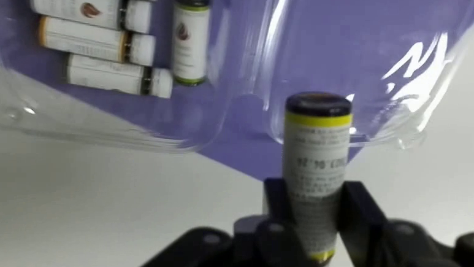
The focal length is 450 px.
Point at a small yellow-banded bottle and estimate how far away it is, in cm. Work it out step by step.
Position in the image: (317, 152)
Edge pixels: (282, 176), (344, 180)
Size in the image = √((344 − 282)² + (180 − 176)²) = 62 px
Real size ≈ 2.2 cm
Distance = focal length × real size ÷ size in the image = 450 × 2.2 ÷ 62 = 16.0 cm
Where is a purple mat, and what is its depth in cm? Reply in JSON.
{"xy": [241, 152], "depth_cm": 39.1}
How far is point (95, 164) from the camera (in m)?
0.403
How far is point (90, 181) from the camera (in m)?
0.416
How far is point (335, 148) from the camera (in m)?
0.155
